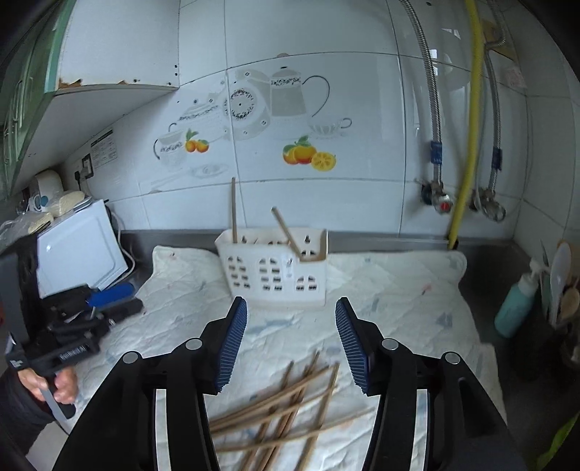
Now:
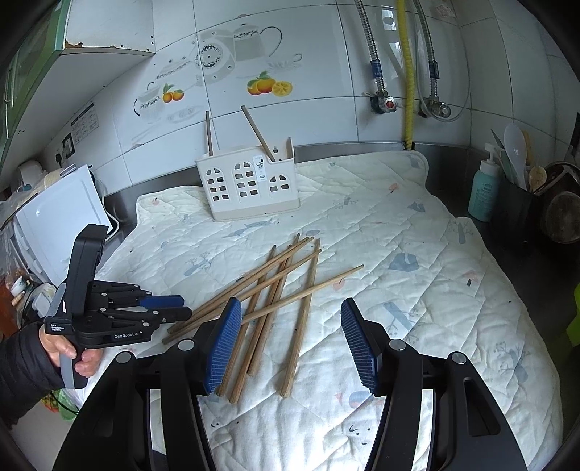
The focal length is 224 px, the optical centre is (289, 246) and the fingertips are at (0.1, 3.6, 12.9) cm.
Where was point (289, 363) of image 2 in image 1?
out of view
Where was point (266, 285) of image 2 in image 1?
[277, 416]
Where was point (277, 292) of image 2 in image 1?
[287, 425]
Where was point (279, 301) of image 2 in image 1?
[287, 436]
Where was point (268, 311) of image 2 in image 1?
[276, 443]
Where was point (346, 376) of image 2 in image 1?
out of view
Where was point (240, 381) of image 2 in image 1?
out of view
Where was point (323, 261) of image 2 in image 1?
[337, 391]
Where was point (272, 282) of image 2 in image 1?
[283, 414]
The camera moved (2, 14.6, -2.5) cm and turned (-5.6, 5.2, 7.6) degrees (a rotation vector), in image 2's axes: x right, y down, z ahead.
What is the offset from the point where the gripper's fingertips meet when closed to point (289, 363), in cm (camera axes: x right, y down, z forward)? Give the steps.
In image 1: out of view, so can't triangulate
Depth ≈ 18.4 cm
Right of the camera ≈ 0.0 cm
Down from the camera ≈ 10.7 cm
From the fingertips = (right, down, depth) - fingertips = (0.0, 10.7, 18.4) - (0.1, 3.6, 12.9) = (-0.1, 7.1, 5.5) cm
Between the fingers? no
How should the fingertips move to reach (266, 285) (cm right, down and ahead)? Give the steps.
In image 1: (277, 416)
Lens distortion: too large to triangulate
Depth ≈ 27.2 cm
Right of the camera = (x - centre x) × depth / focal length = (266 - 289) × 27.2 / 224 = -2.8 cm
Down from the camera = (y - centre y) × depth / focal length = (285 - 246) × 27.2 / 224 = 4.7 cm
From the fingertips = (right, down, depth) - fingertips = (-2.8, 4.7, 27.2) - (0.1, 3.6, 12.9) = (-2.9, 1.1, 14.3) cm
Between the fingers? no
